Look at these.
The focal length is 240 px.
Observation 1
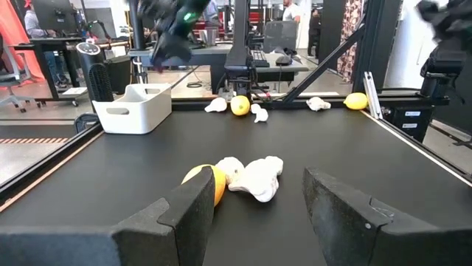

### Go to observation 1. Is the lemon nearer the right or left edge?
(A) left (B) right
(B)

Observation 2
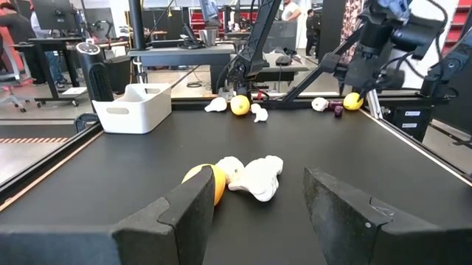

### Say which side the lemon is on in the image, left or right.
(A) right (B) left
(A)

